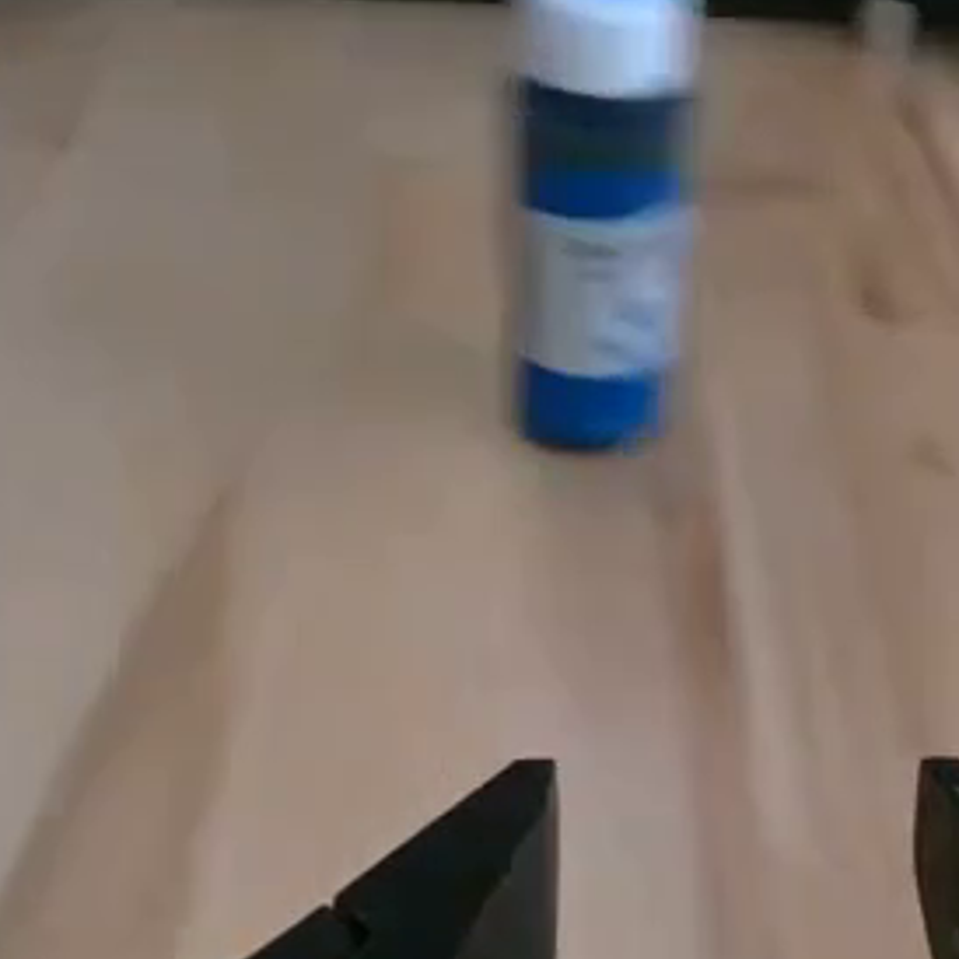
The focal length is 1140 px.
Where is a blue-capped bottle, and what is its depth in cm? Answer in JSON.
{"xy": [579, 358], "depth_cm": 23.3}
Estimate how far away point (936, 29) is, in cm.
41.1
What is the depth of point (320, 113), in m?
0.35
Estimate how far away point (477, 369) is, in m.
0.27
